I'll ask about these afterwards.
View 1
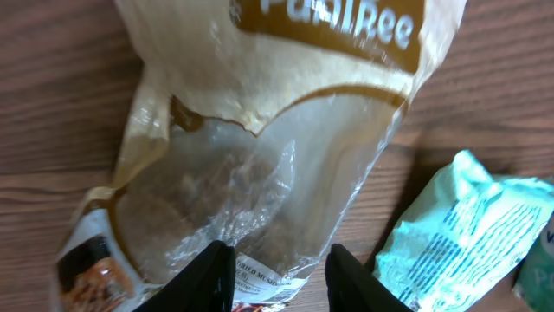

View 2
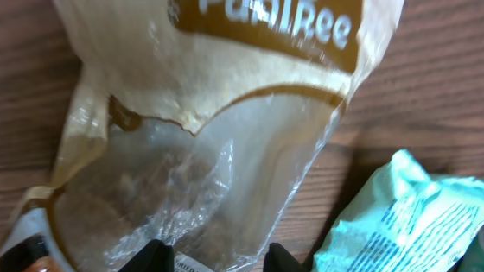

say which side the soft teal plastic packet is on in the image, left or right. right
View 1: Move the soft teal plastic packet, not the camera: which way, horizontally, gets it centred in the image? left
